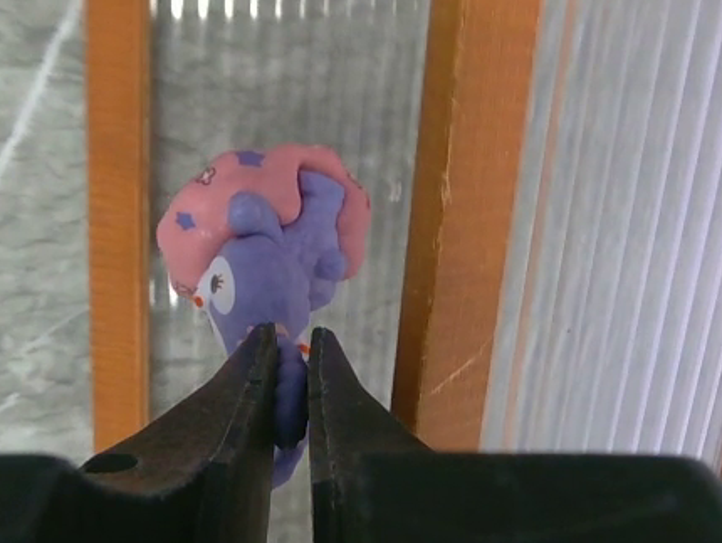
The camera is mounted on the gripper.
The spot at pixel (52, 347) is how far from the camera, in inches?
Roughly 9.7 in.
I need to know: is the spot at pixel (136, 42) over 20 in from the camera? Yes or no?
No.
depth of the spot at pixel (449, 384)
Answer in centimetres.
13.6 cm, roughly.
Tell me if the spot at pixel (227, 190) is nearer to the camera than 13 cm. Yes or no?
No.
